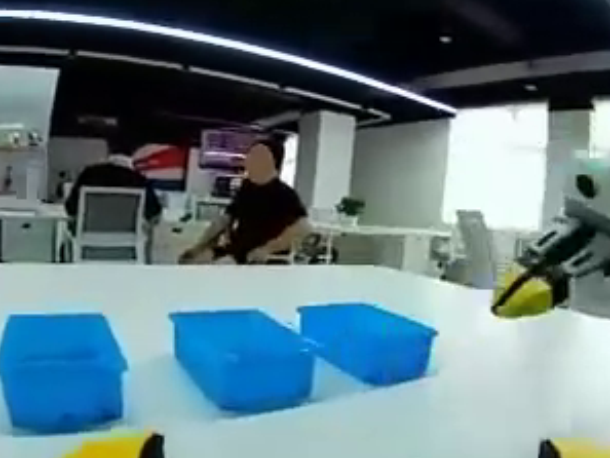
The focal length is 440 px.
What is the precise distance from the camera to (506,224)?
4691 mm

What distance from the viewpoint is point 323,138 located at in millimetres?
5162

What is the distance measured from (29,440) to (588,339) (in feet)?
2.802

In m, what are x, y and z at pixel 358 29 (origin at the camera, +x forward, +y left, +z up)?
(3.579, -0.451, 1.788)

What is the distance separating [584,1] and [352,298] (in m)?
2.999

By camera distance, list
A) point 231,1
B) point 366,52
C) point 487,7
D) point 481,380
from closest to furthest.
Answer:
point 481,380 → point 487,7 → point 231,1 → point 366,52

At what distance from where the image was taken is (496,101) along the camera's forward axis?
4747 millimetres

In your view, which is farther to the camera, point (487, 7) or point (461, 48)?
point (461, 48)

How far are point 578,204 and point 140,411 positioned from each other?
438 millimetres

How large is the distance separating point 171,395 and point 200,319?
0.417ft

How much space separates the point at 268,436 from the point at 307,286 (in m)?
0.701

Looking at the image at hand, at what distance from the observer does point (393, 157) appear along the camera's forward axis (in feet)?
17.408

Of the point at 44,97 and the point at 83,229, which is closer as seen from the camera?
the point at 83,229

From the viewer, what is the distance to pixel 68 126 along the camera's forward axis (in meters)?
4.572

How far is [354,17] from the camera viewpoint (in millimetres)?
3336

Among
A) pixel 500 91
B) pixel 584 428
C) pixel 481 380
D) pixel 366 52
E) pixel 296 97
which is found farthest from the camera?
pixel 296 97

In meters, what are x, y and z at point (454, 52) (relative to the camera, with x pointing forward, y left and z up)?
(3.796, -1.427, 1.735)

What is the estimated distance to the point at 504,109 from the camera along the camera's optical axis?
4.746 metres

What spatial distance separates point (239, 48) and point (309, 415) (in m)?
4.098

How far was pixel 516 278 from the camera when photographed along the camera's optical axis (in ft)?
1.090

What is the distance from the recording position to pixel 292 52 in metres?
4.153

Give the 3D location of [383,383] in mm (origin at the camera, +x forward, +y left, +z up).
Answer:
(473, -89, -178)

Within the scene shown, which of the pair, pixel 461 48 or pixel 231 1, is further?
pixel 461 48
